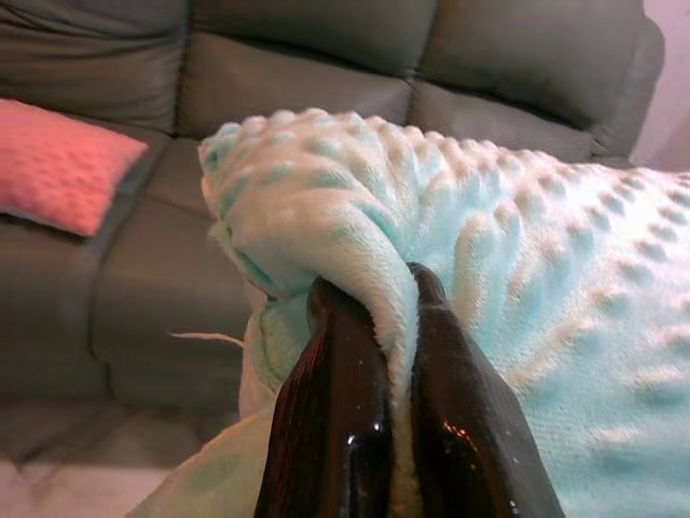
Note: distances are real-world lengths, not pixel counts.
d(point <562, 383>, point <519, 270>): 3.1 cm
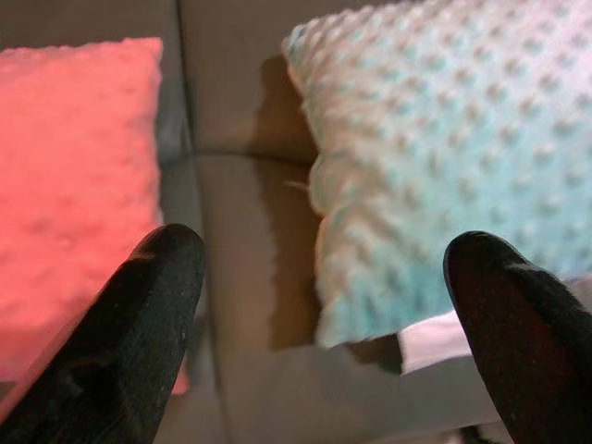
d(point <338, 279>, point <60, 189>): 16.6 cm
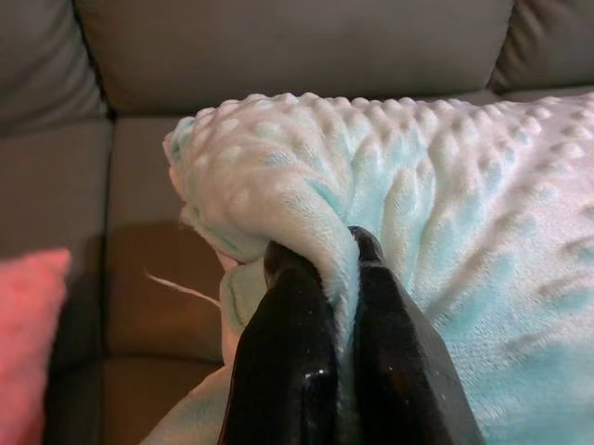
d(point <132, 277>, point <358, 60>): 36.2 cm
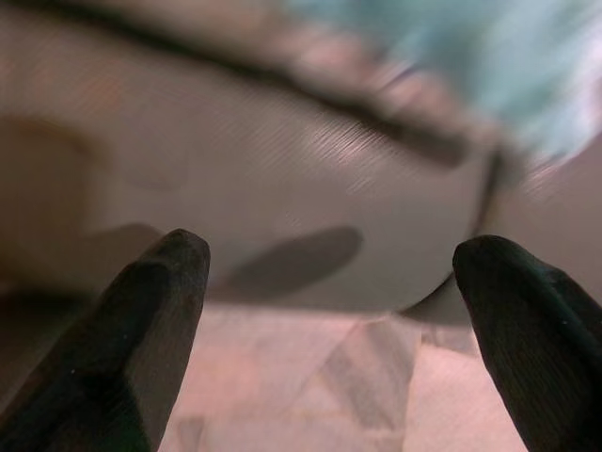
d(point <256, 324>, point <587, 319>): 57.5 cm
